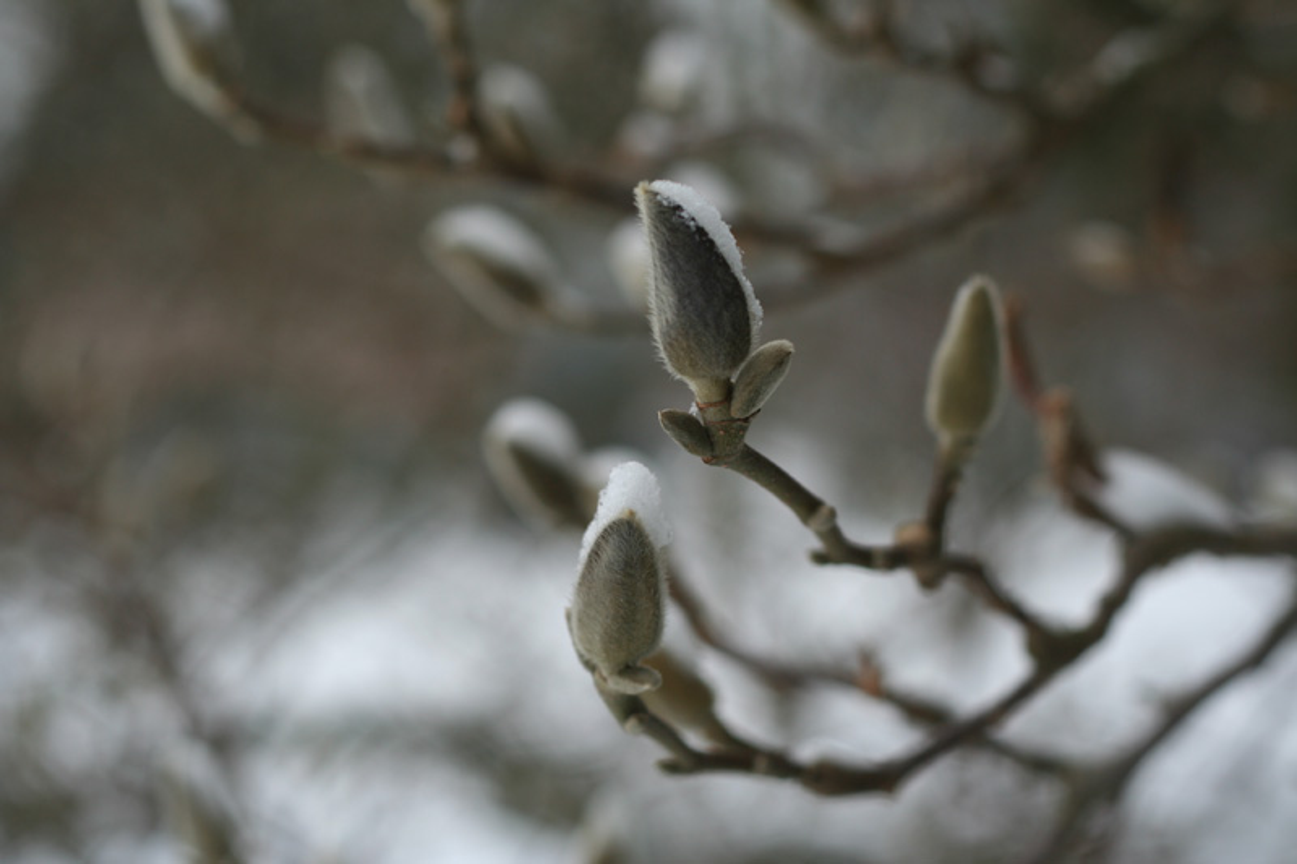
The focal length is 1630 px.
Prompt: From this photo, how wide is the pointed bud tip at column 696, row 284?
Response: 1 cm.

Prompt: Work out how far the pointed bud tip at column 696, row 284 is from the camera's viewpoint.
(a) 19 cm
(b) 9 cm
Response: a

